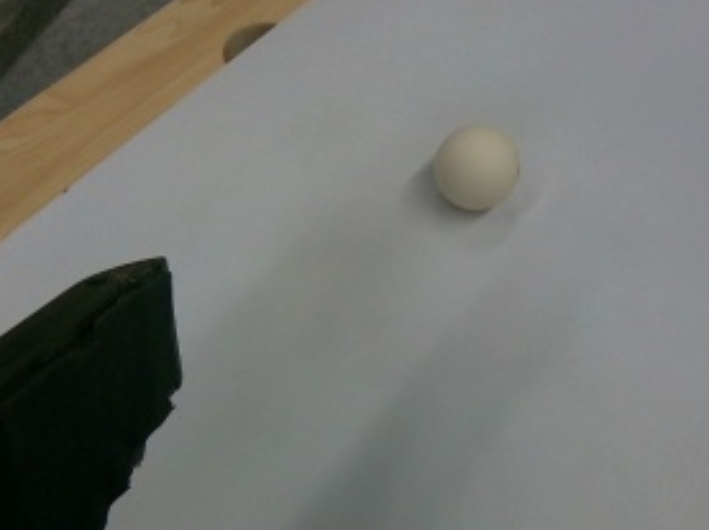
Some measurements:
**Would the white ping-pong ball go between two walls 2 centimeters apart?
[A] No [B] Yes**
[A] No

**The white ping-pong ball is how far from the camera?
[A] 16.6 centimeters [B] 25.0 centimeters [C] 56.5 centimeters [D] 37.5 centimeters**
[B] 25.0 centimeters

